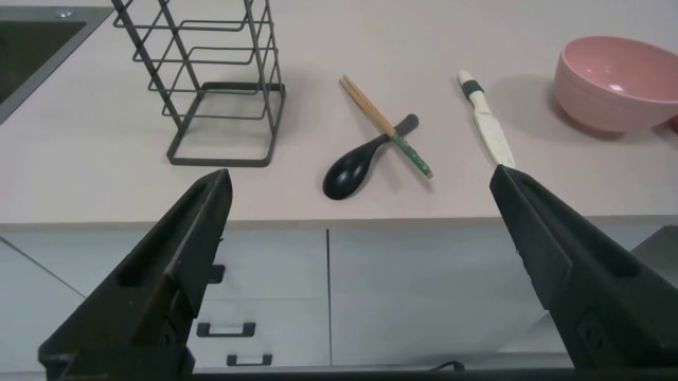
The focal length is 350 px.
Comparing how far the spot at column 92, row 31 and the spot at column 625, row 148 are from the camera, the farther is the spot at column 92, row 31.
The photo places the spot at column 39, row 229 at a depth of 36 centimetres.
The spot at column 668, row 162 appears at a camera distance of 42 centimetres.
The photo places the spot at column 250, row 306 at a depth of 57 centimetres.
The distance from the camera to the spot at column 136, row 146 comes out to 42 centimetres.
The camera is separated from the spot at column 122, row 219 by 35 centimetres.
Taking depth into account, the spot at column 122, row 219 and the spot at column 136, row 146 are 11 centimetres apart.
